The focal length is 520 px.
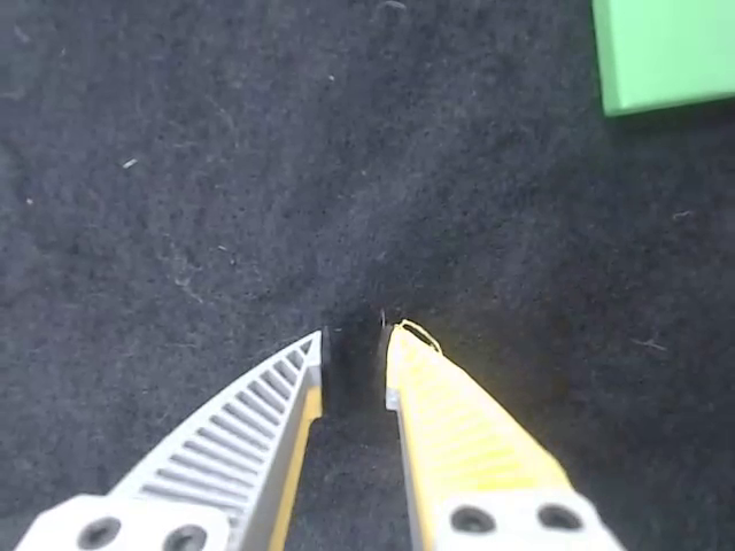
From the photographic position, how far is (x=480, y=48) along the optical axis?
0.113 m

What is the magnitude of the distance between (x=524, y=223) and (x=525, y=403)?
4.4cm

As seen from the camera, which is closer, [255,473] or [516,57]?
[255,473]

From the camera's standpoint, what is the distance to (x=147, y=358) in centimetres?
12.9

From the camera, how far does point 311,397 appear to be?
0.365 ft

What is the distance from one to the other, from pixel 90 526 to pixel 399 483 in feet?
0.264

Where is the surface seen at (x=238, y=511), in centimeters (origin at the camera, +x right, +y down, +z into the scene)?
(-1.7, 3.5, 7.7)

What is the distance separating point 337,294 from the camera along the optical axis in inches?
4.87

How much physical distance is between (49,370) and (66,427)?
0.051 ft

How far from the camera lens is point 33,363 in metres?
0.130

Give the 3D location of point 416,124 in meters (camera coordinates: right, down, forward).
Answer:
(0.014, -0.032, 0.116)

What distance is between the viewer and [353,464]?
13.2 cm

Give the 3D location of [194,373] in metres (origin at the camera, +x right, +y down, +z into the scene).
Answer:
(-0.039, 0.026, 0.129)

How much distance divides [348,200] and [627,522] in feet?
0.350

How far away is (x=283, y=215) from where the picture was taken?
121 millimetres

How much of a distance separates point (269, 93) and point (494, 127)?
0.165ft

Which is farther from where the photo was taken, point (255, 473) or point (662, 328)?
point (662, 328)

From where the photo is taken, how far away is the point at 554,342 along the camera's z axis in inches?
4.88

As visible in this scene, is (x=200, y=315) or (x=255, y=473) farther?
(x=200, y=315)

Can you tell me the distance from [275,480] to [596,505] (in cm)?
8.8

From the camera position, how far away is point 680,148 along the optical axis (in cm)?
11.6
